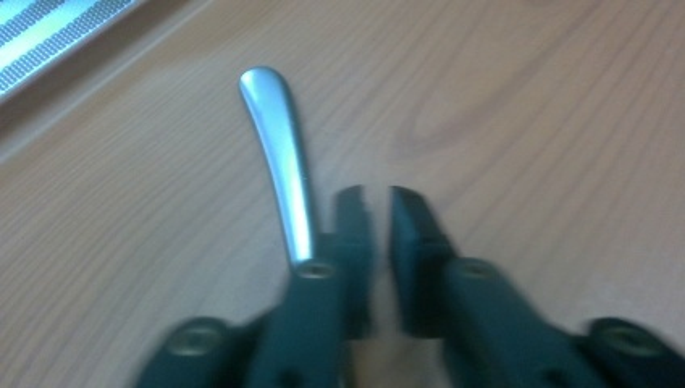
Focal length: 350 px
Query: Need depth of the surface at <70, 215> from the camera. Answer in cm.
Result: 11.9 centimetres
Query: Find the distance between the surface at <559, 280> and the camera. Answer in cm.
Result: 11.4 centimetres
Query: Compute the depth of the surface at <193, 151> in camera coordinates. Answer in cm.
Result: 12.9 centimetres
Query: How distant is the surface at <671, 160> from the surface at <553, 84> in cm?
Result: 5.1 centimetres
